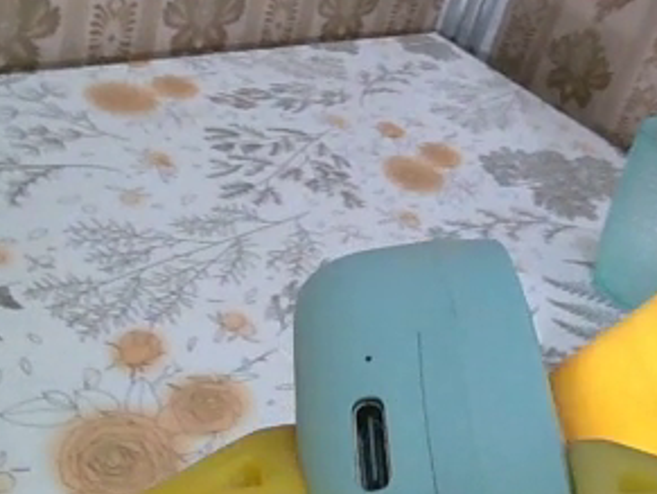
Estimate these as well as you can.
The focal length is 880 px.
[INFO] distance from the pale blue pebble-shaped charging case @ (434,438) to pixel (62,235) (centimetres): 36
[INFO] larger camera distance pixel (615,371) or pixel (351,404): pixel (615,371)
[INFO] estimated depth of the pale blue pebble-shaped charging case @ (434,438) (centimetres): 8
